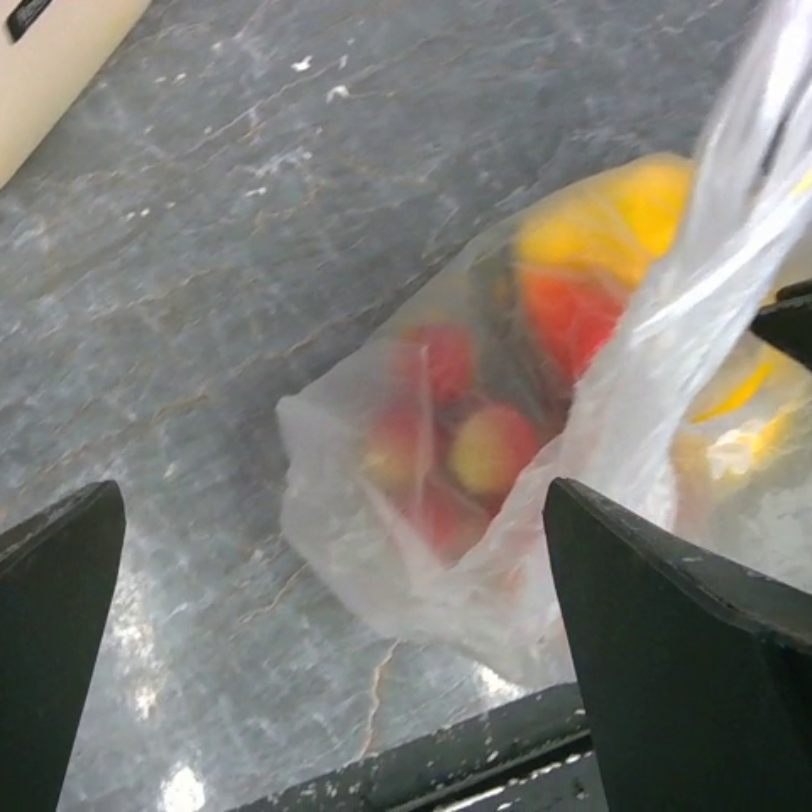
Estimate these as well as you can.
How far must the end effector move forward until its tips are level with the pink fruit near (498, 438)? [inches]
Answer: 4.5
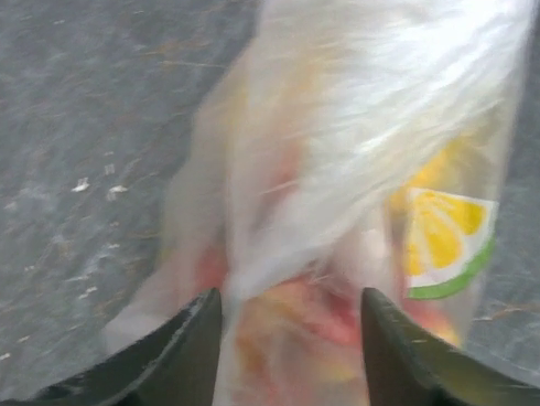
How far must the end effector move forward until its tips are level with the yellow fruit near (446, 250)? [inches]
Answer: 2.3
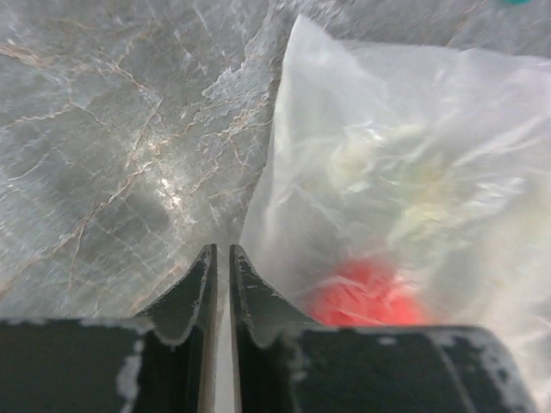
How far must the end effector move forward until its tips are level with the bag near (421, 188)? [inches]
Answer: 2.1
